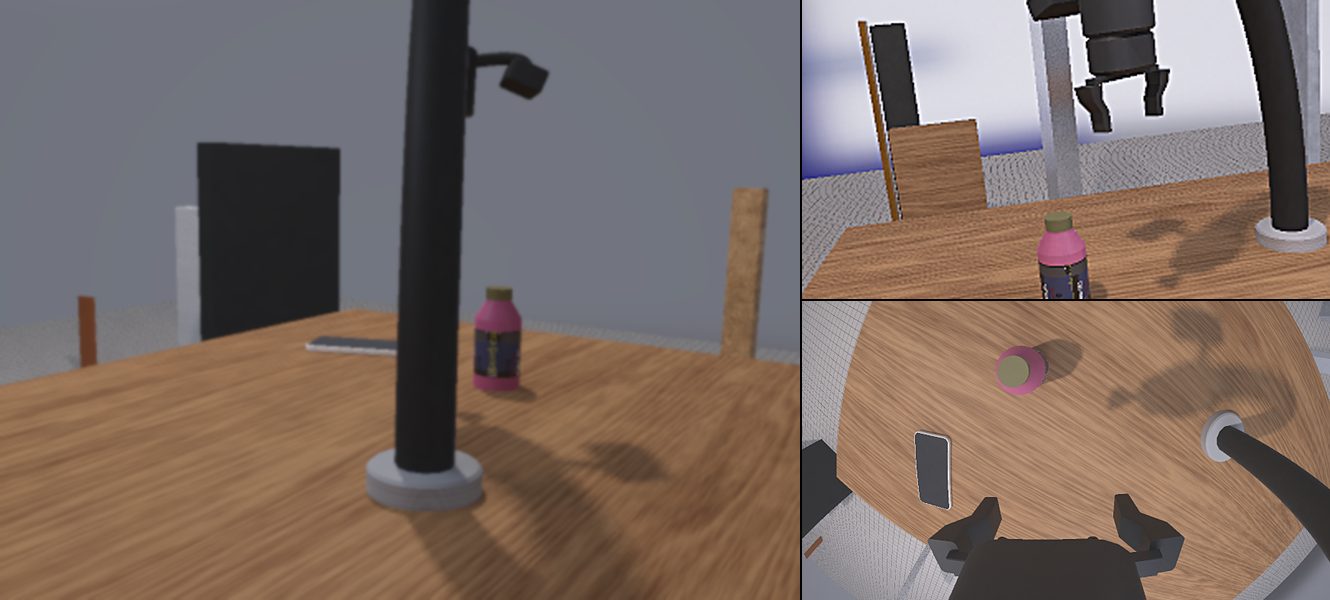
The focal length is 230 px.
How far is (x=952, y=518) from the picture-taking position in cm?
39.8

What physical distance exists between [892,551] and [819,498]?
910mm

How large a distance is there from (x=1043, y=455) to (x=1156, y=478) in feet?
0.635

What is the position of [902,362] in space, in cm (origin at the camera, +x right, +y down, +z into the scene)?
(-26.7, -14.3, 28.9)

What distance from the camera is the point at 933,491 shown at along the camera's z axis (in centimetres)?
36.7

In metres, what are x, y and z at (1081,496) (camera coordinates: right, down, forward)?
(0.026, 0.078, 0.380)

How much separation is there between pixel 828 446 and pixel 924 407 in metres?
1.884

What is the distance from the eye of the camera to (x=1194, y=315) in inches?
10.62

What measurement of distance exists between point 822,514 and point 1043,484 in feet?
5.238

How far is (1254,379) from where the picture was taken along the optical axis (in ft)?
0.990

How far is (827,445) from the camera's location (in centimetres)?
113.5

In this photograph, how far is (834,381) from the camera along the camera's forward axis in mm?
978

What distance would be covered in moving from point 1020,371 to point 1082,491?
0.776 ft

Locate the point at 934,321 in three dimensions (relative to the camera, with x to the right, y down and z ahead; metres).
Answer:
(-0.200, -0.194, 0.270)

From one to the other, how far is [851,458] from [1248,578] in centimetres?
120.6

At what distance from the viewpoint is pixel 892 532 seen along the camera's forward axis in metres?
1.439

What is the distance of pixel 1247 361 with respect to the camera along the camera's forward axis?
29.1 cm

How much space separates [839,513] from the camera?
140.5 cm
